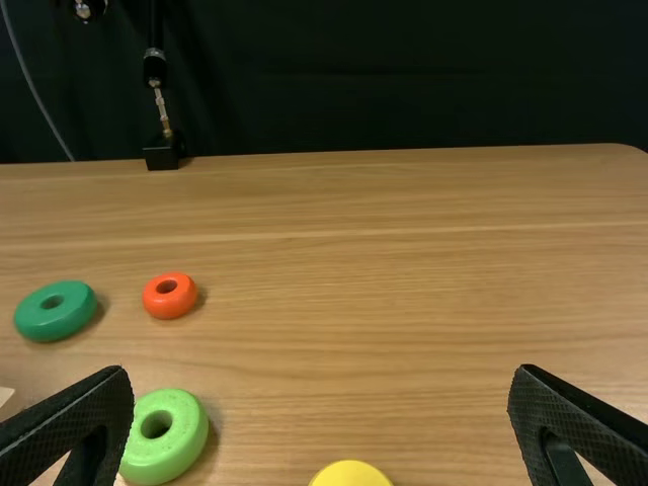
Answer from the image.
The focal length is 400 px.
Input: What is the depth value of the spot at column 624, row 125? In cm, please.
Output: 64.8 cm
Input: i need the depth for the spot at column 627, row 355
In cm, please.
Output: 27.2 cm
Input: Depth comparison between the spot at column 169, row 56 and the spot at column 509, row 313: which is farther?
Output: The spot at column 169, row 56
Input: Compare the spot at column 582, row 158 with the spot at column 481, row 133: which one is closer to the camera?
Output: The spot at column 582, row 158
Input: Distance of the spot at column 482, row 123 from the lens? In cm, please.
Output: 65.7 cm
Input: Tell me the distance between the spot at column 627, row 355 and the spot at column 481, row 133. In cm, please.
Output: 48.0 cm
